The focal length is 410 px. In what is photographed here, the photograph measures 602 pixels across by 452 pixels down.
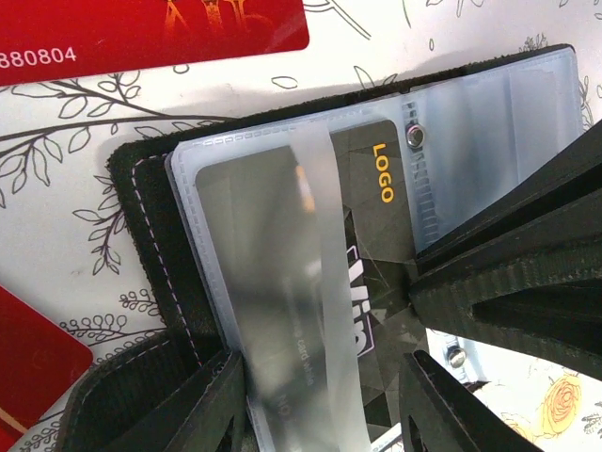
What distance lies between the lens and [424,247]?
0.388ft

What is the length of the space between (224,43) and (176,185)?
0.04m

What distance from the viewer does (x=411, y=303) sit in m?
0.12

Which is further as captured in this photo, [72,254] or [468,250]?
[468,250]

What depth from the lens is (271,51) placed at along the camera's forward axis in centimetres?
9.9

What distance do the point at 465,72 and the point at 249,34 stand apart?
67 millimetres

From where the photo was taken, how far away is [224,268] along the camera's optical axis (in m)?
0.09

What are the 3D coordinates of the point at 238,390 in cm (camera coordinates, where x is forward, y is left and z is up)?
(9.1, 1.4, -3.7)

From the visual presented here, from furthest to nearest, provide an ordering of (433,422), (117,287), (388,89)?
(388,89), (117,287), (433,422)

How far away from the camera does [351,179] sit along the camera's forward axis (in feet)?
0.34

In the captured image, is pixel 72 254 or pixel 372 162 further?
pixel 372 162

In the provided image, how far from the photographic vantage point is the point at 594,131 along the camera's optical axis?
0.10m

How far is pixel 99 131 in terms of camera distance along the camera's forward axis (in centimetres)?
8.5

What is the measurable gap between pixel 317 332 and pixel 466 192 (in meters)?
0.06

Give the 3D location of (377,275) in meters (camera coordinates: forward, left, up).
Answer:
(0.111, -0.021, -0.014)

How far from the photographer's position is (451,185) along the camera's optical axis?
12.1 centimetres

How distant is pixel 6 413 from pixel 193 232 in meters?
0.05

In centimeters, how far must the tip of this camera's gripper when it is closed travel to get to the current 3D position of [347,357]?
1.5

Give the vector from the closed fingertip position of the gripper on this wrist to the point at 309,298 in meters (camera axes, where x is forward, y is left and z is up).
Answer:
(0.006, 0.003, 0.016)

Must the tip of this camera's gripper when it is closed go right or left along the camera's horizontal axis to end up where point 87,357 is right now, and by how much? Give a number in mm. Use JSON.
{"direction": "left", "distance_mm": 51}

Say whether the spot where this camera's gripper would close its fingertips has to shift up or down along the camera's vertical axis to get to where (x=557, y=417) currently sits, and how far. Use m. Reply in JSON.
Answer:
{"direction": "down", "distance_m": 0.047}

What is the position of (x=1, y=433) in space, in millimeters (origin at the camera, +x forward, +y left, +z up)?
(82, 59, -41)

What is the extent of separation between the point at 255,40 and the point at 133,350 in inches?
3.02

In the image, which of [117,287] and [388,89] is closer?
[117,287]

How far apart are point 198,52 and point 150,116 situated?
1.8cm

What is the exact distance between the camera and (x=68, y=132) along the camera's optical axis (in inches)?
3.27

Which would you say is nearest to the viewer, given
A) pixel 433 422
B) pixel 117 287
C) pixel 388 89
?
pixel 433 422
